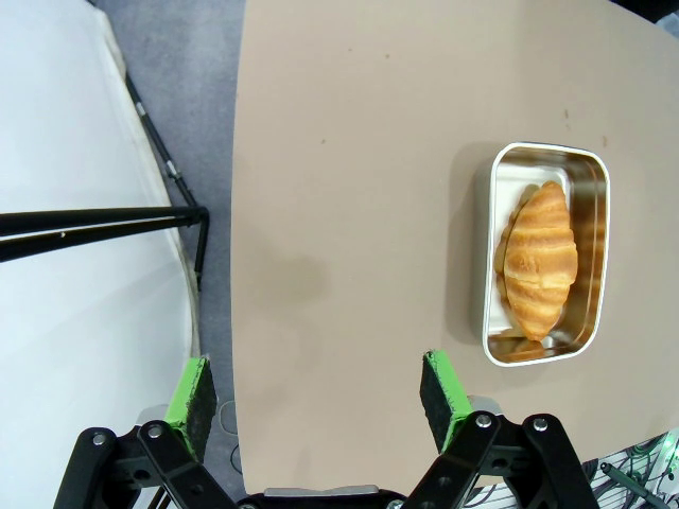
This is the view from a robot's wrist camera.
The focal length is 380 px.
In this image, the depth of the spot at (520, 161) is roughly 0.32m.
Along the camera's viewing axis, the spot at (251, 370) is 0.35m out.
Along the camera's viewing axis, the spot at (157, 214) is 0.70m out.
